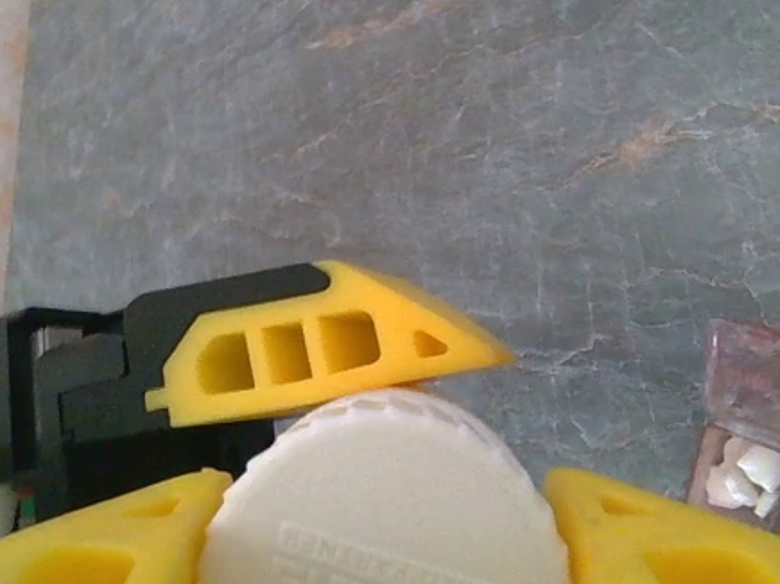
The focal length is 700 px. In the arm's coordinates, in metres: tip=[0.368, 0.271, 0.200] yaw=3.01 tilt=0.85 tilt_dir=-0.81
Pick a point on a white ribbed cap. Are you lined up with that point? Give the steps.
White ribbed cap: pixel (386, 543)
Spot straight below the gripper: (393, 504)
Gap right in the image: about 0.012 m
Gap up in the image: about 0.002 m
Image right, in the arm's axes = (cos(yaw), sin(yaw)) = (cos(3.01), sin(3.01)) = (-0.991, 0.131)
Image up, in the arm's axes = (-sin(yaw), cos(yaw)) = (-0.131, -0.991)
Move = gap right * image right + gap up * image up = 0.012 * (-0.991, 0.131) + 0.002 * (-0.131, -0.991) = (-0.012, 0.000) m
Target = tip + move = (0.368, 0.271) + (-0.012, 0.000) = (0.356, 0.271) m
Distance to move = sqrt((-0.012)^2 + 0.000^2) = 0.012 m
Lined up (within 0.02 m)? 0.012 < 0.02, so yes
